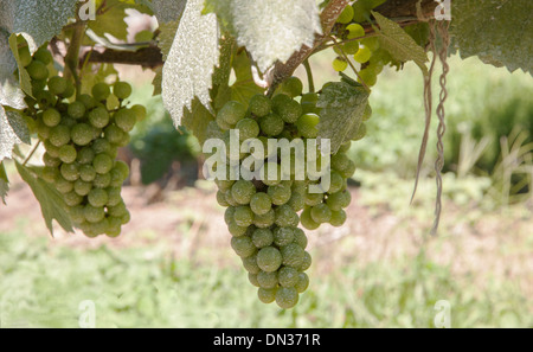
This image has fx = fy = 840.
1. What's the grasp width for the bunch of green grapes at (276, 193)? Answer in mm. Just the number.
91
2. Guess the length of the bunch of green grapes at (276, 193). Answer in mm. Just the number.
153
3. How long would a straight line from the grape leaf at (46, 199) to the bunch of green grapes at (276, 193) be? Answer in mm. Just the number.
263
